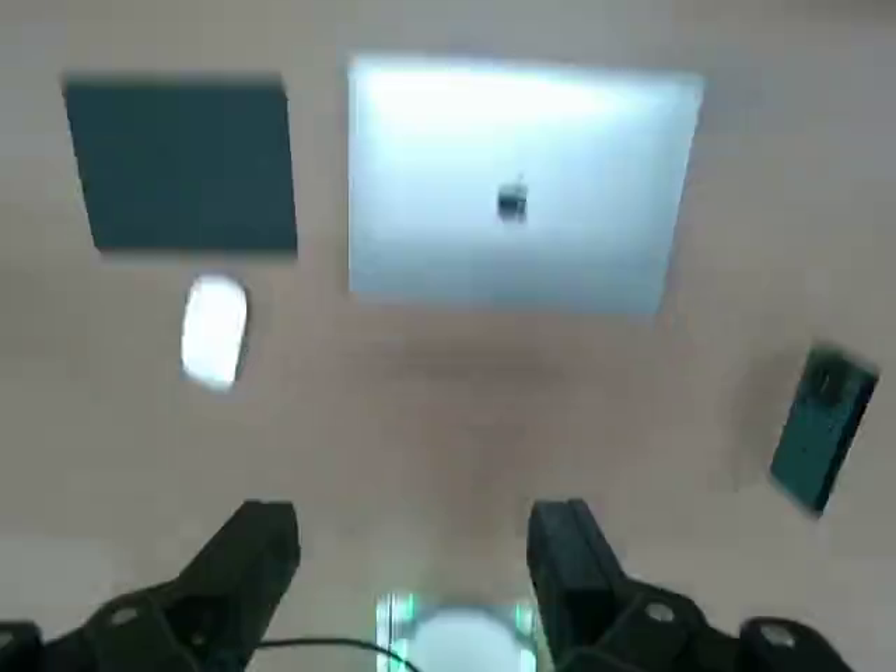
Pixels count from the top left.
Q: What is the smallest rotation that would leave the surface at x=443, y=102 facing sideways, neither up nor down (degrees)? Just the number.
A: 89
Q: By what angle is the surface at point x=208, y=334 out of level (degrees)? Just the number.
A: 1
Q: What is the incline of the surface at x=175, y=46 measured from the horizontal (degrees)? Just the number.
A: 0
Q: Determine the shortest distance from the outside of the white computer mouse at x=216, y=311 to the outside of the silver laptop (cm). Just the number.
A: 10.4
